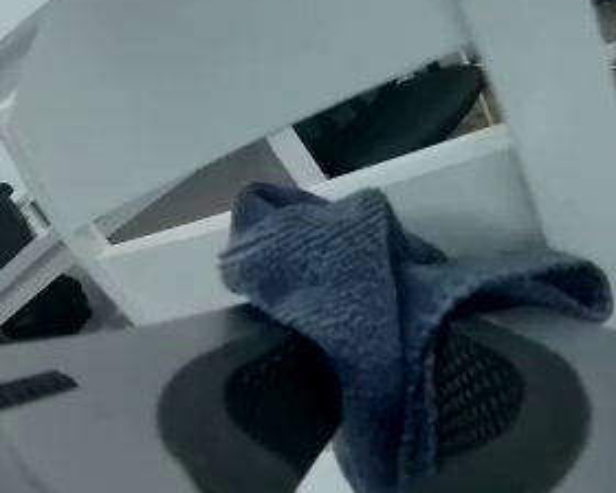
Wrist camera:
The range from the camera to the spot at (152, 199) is 574 mm.
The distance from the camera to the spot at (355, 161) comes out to 782 mm.
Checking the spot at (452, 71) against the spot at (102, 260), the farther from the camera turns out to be the spot at (452, 71).
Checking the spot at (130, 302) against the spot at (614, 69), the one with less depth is the spot at (130, 302).
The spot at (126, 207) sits 564 mm from the camera.
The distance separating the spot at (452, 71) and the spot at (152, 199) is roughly 899 mm.
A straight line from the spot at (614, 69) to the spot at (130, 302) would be 1779 mm long.
